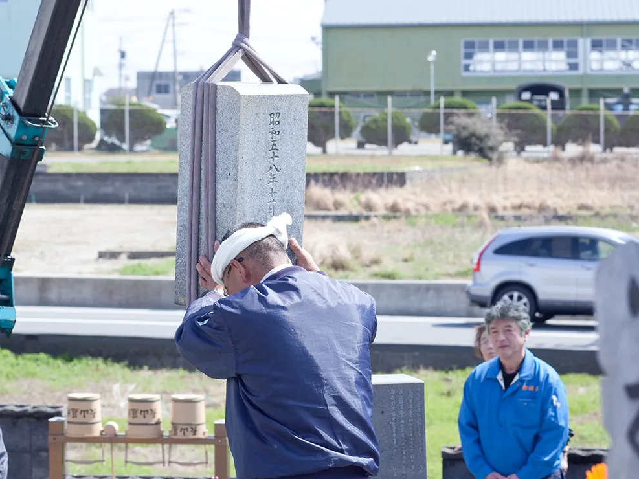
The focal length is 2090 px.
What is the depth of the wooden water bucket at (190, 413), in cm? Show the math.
Opposite edges: (187, 393), (187, 438)
Real size: about 34.6 cm
Size in pixels = 438 - 393 = 45 px
Depth = focal length * real size / size in pixels = 2090 * 34.6 / 45 = 1607.0 cm
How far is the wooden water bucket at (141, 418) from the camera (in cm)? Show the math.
Opposite edges: (143, 393), (143, 438)
Real size: about 35.1 cm
Size in pixels = 438 - 393 = 45 px
Depth = focal length * real size / size in pixels = 2090 * 35.1 / 45 = 1630.2 cm
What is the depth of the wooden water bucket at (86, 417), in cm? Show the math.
Opposite edges: (83, 392), (83, 437)
Real size: about 34.9 cm
Size in pixels = 437 - 392 = 45 px
Depth = focal length * real size / size in pixels = 2090 * 34.9 / 45 = 1620.9 cm
